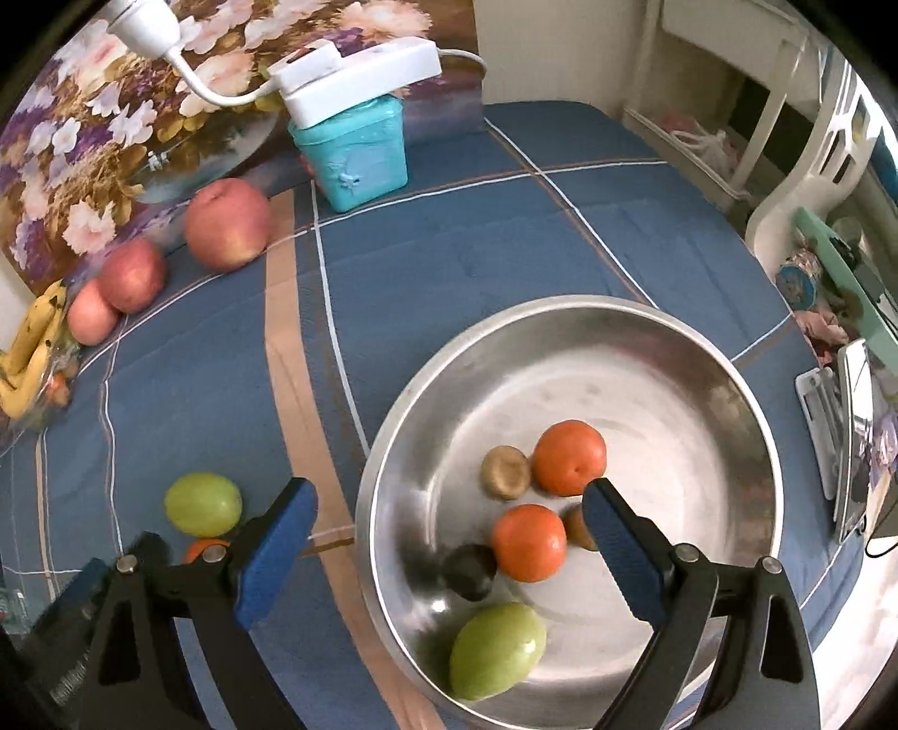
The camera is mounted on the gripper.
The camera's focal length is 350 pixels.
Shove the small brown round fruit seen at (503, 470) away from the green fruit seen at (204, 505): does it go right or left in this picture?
right
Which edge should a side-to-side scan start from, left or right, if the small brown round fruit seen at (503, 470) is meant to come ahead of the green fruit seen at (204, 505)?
right
